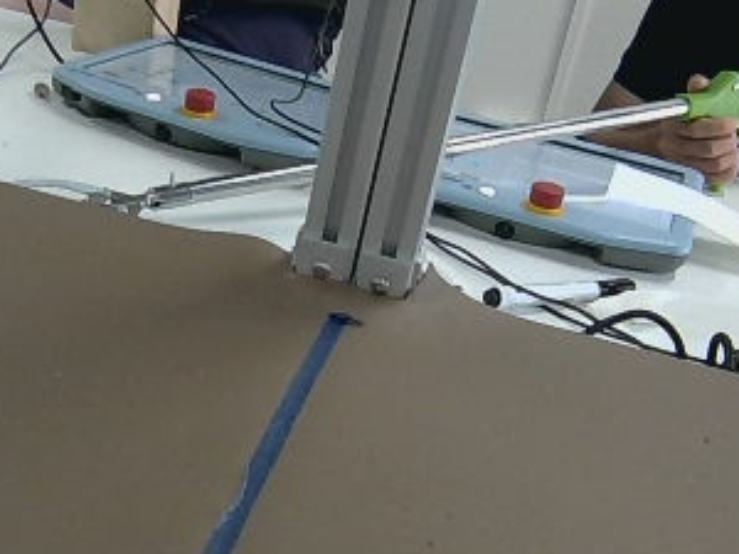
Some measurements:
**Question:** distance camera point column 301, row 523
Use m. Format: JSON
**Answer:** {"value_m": 0.433}

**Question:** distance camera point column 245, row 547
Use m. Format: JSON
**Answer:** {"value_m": 0.413}

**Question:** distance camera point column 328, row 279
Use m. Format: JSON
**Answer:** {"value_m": 0.611}

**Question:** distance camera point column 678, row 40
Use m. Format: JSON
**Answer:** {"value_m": 1.430}

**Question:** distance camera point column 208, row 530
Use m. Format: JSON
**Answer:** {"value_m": 0.417}

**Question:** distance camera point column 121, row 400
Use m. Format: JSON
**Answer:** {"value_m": 0.483}

